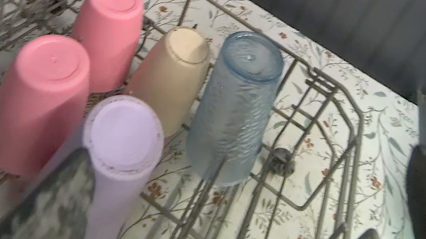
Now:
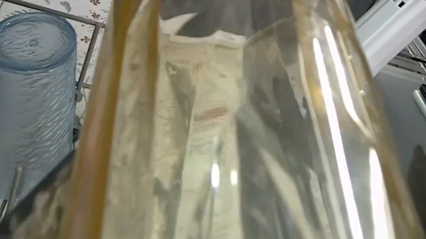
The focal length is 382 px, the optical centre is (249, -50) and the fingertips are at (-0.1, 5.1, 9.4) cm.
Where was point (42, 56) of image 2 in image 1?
[255, 71]
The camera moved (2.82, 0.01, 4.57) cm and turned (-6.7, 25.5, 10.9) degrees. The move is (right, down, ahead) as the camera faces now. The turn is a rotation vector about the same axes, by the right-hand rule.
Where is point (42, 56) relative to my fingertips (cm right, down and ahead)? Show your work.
In image 1: (255, 71)
Lens distortion: small
Corrected for the turn = (255, 71) rotated by (6.7, -25.5, -10.9) degrees = (99, 44)
Parallax in x = 99 - 42 = 57 px
Pixels from centre = 99 - 249 = -150 px
Depth = (focal length · move right - pixels from centre · move ahead) / parallax = (382 · 2.82 - (-150) · 4.57) / 57 = (1077.24 - (-685.5)) / 57 = 1762.74 / 57 = 30.9 cm
Right of the camera ≈ -16.7 cm
Down from the camera ≈ 8.0 cm
Offset = (right, down, depth) - fingertips = (-16.7, 8.0, 30.9) - (-0.1, 5.1, 9.4) = (-16.6, 2.9, 21.5) cm
Between the fingers? no
